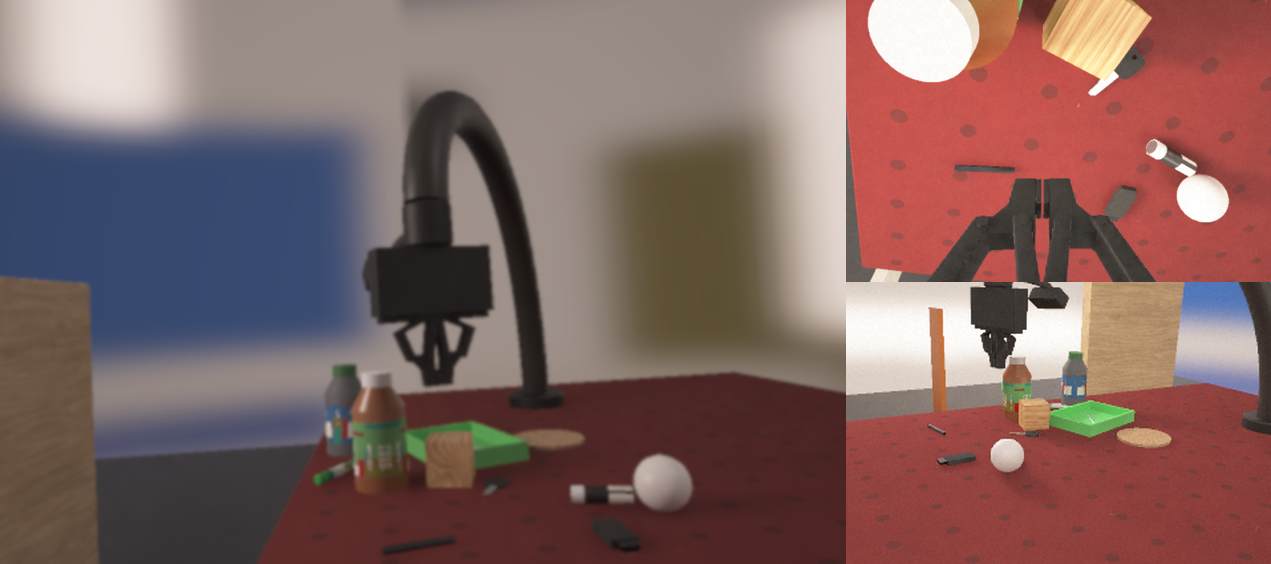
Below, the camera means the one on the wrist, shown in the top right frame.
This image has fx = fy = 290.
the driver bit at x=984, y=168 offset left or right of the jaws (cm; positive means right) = -5.6
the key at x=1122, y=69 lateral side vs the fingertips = right
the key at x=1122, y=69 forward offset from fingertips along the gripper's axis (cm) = 10.0
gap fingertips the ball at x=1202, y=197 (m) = 0.180
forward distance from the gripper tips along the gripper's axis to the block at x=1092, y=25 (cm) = 5.9
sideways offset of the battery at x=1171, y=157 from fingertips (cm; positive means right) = 10.9
